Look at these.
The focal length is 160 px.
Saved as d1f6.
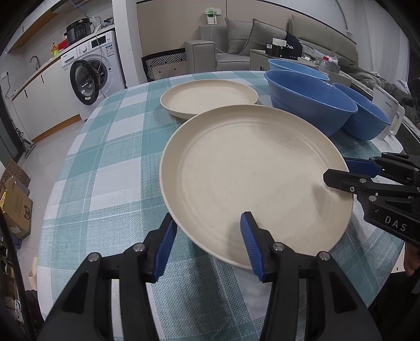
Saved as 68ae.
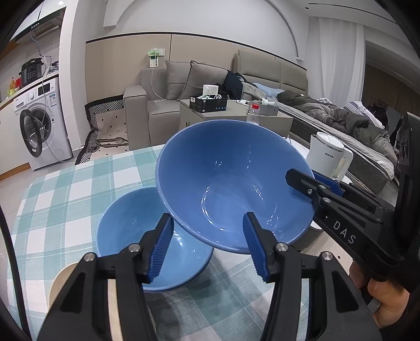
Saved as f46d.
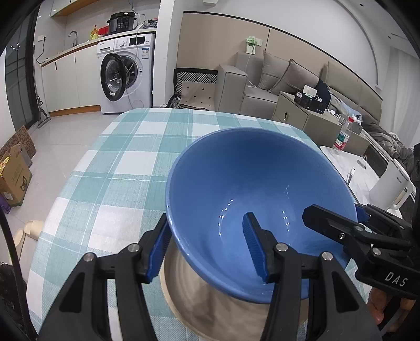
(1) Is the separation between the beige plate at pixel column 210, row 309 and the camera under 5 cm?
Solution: no
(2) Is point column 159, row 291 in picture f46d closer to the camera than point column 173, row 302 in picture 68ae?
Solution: yes
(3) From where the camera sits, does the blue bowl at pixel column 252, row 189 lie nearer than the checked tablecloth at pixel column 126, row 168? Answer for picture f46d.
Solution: yes
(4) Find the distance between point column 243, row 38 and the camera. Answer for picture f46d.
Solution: 134.6 cm
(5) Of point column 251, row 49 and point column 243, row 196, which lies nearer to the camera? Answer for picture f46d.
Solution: point column 243, row 196
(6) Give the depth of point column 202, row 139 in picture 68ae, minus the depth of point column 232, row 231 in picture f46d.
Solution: 3.0 cm
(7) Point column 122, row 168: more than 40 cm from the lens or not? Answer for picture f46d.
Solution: no
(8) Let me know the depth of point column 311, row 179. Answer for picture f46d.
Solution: 16.1 cm
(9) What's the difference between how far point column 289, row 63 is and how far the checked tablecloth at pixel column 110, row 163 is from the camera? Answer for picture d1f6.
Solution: 13.2 cm
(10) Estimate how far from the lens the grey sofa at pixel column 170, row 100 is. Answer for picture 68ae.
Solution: 156.5 cm
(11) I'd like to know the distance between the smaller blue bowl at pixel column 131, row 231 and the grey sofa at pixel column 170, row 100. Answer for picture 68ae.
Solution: 162.0 cm
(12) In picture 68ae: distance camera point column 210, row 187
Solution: 20.4 cm
